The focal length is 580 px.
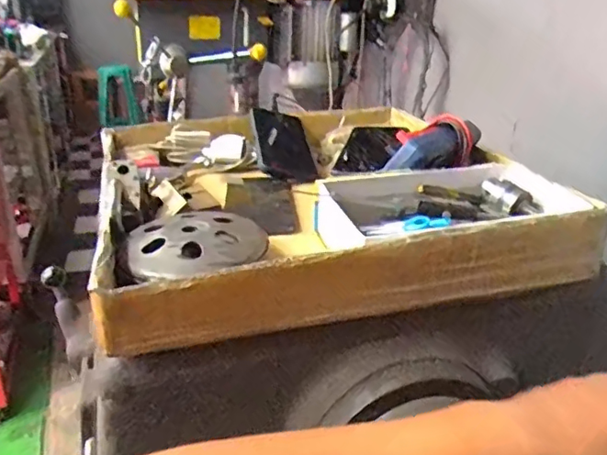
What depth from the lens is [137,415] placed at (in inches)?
17.60

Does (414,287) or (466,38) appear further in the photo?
(466,38)

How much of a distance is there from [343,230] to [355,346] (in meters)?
0.14

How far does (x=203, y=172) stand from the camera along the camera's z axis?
0.74m

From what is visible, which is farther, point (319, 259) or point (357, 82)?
point (357, 82)

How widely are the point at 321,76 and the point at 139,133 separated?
713 millimetres

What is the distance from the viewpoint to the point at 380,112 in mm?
874

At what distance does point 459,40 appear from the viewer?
1.17 m

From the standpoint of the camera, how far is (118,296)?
39.1 centimetres

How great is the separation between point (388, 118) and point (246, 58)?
43.3 centimetres

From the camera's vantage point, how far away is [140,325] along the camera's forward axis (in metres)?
0.41

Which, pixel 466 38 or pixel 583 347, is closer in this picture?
pixel 583 347

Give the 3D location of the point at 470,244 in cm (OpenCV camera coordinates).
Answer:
(13.2, 1.3, 46.0)

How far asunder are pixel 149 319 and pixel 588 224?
0.36m

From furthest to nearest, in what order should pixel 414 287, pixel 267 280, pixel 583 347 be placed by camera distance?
pixel 583 347, pixel 414 287, pixel 267 280

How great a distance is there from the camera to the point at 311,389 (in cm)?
48.7

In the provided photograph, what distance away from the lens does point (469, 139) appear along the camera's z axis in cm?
63.6

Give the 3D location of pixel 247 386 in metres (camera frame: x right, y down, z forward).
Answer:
(-0.046, 0.130, 0.469)

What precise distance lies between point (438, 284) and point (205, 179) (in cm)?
37.3

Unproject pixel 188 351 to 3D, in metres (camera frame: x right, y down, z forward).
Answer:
(-0.087, 0.094, 0.434)

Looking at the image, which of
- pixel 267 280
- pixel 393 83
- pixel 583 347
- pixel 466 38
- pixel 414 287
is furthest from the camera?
pixel 393 83

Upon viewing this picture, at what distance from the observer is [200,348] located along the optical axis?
17.17 inches

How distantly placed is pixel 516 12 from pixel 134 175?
0.82 metres
